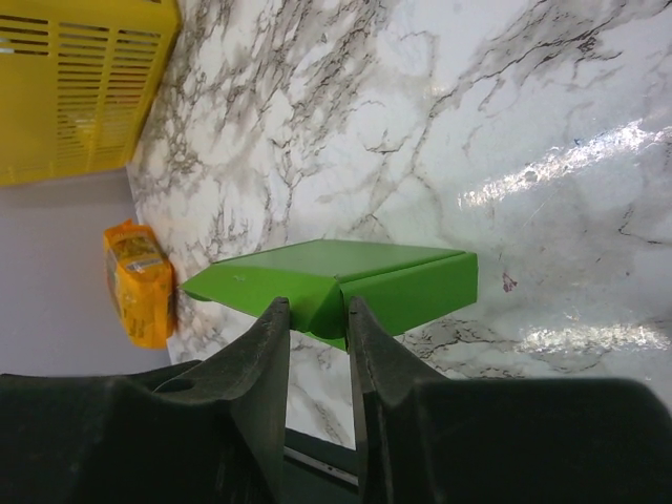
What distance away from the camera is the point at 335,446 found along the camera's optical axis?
331 millimetres

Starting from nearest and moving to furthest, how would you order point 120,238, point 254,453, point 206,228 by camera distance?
point 254,453
point 206,228
point 120,238

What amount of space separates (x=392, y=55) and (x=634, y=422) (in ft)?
0.707

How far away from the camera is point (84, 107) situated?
19.54 inches

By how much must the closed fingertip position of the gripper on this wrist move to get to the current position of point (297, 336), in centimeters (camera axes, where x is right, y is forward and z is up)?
(-2.8, 19.6, -4.9)

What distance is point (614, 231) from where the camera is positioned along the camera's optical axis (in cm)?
14.6

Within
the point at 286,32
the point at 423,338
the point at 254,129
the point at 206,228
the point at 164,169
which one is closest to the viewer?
the point at 423,338

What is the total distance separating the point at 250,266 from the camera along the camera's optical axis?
8.27 inches

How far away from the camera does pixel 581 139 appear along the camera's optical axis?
0.150 metres

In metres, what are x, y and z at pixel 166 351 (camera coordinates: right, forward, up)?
(-0.314, 0.747, -0.177)

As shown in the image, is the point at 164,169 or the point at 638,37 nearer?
the point at 638,37

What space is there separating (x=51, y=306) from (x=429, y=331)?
68.7 centimetres

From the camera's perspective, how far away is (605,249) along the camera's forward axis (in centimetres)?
15.0

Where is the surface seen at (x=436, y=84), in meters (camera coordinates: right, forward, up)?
(0.046, 0.195, 0.081)

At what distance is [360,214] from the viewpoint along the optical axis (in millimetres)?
255

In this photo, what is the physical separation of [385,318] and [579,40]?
0.123 m

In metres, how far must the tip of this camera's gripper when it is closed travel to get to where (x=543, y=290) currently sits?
0.094

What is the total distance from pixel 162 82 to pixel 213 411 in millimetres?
550

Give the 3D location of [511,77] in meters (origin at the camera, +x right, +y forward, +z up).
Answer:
(0.070, 0.166, 0.072)

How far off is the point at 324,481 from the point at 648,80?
352 millimetres

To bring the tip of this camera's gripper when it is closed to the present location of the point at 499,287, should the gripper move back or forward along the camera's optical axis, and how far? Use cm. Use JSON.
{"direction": "forward", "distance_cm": 3.8}

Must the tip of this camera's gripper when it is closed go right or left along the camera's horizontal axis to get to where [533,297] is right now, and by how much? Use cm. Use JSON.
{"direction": "right", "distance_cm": 8.9}

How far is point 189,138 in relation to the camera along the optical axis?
0.466 metres

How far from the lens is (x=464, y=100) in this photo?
0.184 metres

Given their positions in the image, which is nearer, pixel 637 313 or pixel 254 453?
pixel 254 453

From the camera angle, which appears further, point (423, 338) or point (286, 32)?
point (286, 32)

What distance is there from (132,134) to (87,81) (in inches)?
6.47
